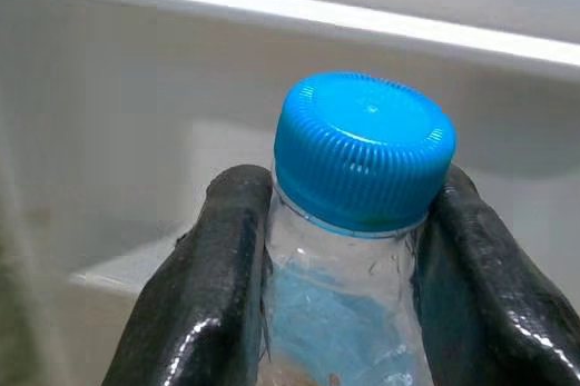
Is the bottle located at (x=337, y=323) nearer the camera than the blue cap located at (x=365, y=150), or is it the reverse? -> the blue cap
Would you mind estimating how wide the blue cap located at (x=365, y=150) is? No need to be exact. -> around 3 cm
